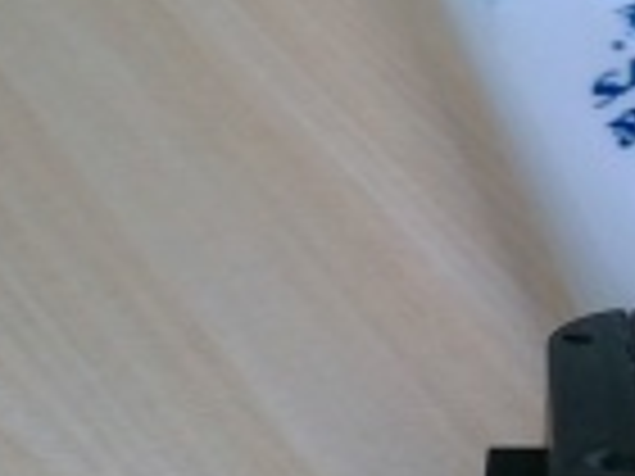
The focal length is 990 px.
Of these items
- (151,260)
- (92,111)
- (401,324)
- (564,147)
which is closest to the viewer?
(564,147)

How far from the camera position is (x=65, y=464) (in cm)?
15.2

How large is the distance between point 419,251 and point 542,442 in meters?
0.037

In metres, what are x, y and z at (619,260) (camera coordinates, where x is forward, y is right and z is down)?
(0.105, 0.033, 0.002)

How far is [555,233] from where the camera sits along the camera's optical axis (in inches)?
5.18

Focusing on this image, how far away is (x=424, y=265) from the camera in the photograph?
151 millimetres

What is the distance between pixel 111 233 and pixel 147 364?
27 mm

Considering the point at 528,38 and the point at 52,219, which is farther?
the point at 52,219

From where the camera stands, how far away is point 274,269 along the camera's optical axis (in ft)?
0.523

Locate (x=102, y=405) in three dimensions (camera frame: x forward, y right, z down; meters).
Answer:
(0.156, -0.031, 0.025)

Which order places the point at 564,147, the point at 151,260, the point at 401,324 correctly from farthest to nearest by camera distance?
the point at 151,260 → the point at 401,324 → the point at 564,147

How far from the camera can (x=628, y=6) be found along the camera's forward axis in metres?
0.123

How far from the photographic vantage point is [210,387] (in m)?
0.152

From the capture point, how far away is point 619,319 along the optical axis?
0.100 meters

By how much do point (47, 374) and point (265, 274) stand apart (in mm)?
36

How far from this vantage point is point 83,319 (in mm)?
166

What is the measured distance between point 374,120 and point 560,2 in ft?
0.155

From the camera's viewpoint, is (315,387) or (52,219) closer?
(315,387)

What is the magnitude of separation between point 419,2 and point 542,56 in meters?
0.055

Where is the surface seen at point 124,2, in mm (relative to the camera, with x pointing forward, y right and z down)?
(202, -35, -44)

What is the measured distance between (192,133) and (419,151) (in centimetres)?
4.1

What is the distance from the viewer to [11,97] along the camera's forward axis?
7.76 inches

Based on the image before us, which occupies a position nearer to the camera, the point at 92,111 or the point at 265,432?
the point at 265,432
